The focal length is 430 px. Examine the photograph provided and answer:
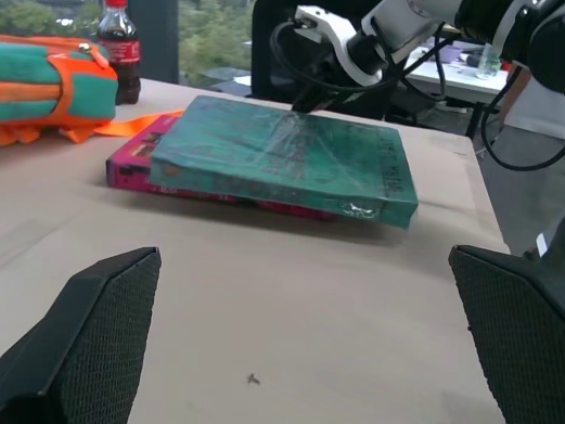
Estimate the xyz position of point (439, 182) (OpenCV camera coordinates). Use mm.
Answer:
(188, -34, 521)

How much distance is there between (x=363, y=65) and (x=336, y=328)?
0.30 metres

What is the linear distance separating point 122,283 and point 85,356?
1.8cm

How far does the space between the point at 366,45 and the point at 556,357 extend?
1.424ft

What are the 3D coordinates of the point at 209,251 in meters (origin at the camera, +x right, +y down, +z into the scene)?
(-0.057, 0.031, 0.338)

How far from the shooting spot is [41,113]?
42.5cm

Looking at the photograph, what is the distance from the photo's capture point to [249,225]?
383mm

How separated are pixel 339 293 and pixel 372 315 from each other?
0.097ft

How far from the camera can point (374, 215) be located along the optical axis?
37.1 centimetres

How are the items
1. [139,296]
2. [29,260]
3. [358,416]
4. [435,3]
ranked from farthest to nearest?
[435,3] > [29,260] > [358,416] > [139,296]

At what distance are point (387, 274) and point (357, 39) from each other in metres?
0.26

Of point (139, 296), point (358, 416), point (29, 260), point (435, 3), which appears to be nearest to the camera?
point (139, 296)

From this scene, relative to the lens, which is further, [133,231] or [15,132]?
[15,132]

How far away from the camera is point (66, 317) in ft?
0.21

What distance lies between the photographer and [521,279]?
7.6cm

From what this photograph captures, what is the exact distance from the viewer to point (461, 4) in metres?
0.37

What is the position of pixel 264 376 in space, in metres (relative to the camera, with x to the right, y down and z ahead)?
(-0.010, 0.092, 0.235)

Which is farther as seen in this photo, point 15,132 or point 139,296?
point 15,132

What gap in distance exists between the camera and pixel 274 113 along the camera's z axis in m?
0.48

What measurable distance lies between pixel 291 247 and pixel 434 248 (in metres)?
0.13

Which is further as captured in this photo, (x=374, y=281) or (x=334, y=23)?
(x=334, y=23)

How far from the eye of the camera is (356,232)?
0.40 m

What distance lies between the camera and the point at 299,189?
36.1cm
